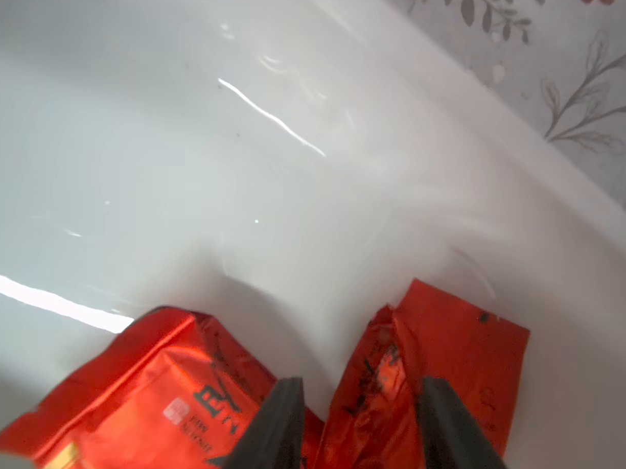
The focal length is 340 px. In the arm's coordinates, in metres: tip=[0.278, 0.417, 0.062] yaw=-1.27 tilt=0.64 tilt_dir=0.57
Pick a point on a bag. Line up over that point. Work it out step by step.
Bag: pixel (131, 435)
Where the gripper would land: (365, 395)
Offset right in the image ≈ -0.061 m
Offset up in the image ≈ -0.009 m
Image right, in the arm's axes = (cos(yaw), sin(yaw)) = (cos(-1.27), sin(-1.27)) = (0.296, -0.955)
Image up, in the arm's axes = (-sin(yaw), cos(yaw)) = (0.955, 0.296)
Move = offset right * image right + offset up * image up = -0.061 * (0.296, -0.955) + (-0.009) * (0.955, 0.296) = (-0.027, 0.056) m
New position = tip + move = (0.278, 0.417) + (-0.027, 0.056) = (0.251, 0.473) m
Distance to move = sqrt((-0.027)^2 + 0.056^2) = 0.062 m
Already lined up (within 0.02 m)? 0.062 >= 0.02, so no
